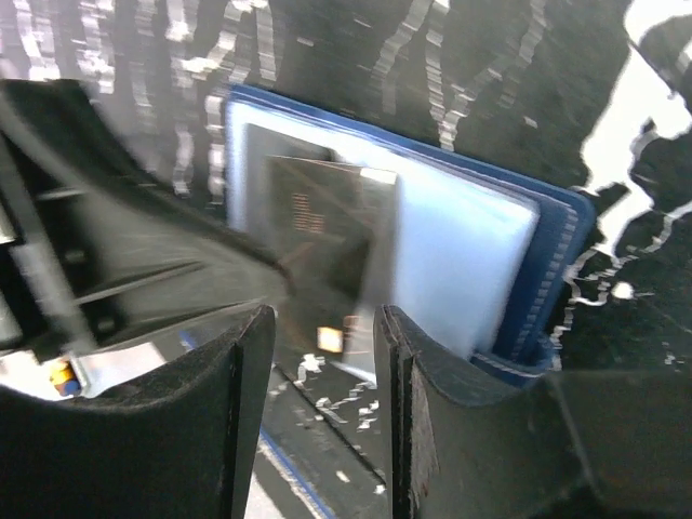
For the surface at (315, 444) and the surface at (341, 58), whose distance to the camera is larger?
the surface at (315, 444)
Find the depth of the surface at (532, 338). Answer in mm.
127 millimetres
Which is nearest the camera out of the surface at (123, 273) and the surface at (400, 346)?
the surface at (400, 346)
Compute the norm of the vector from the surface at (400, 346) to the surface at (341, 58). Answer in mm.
106 millimetres
